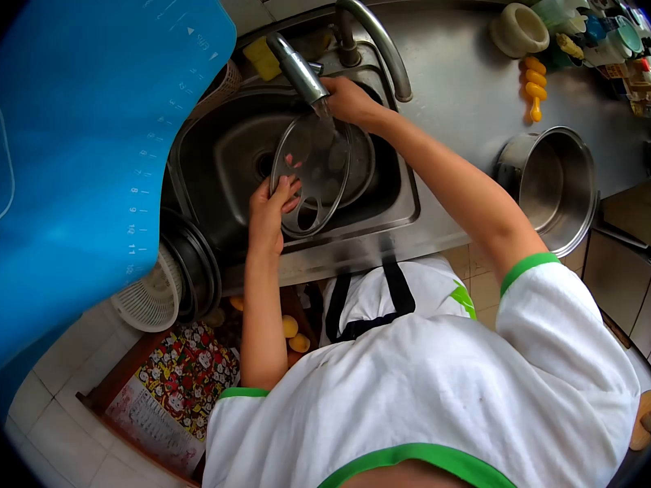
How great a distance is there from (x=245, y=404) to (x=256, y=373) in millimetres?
70

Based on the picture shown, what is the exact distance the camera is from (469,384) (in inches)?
5.52

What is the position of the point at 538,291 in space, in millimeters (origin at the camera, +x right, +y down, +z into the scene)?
(181, 43, 152)

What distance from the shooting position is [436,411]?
0.140 m

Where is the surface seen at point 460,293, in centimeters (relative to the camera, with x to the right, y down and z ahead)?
(23.0, 8.6, 37.6)

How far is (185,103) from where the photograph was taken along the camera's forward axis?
0.100m

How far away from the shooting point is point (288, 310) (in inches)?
29.73

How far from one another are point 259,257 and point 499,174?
1.322 feet

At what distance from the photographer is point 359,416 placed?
0.166 meters

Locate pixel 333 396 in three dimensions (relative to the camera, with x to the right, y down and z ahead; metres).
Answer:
(0.006, 0.132, 0.186)

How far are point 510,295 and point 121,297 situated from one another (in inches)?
30.92

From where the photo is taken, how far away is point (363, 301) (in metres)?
0.392

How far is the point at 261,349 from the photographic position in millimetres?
330

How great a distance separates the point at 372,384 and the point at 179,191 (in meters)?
0.593

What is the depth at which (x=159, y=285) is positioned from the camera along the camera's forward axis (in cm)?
52.2

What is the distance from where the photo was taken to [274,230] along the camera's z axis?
13.84 inches
